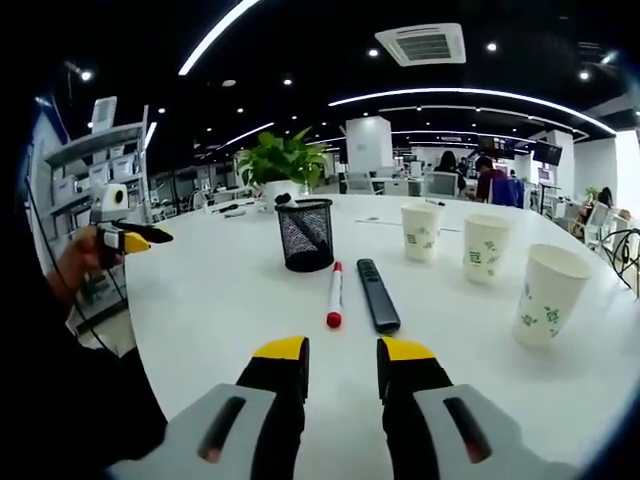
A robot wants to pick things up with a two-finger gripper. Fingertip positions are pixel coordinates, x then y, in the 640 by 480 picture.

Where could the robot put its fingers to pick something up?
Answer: [[322, 292], [349, 290]]

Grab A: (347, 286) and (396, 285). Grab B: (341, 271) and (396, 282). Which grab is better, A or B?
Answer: A

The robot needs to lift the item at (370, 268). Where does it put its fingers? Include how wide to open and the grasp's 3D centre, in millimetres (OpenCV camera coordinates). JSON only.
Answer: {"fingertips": [[355, 292], [391, 289]], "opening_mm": 45, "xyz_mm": [45, 55, 244]}

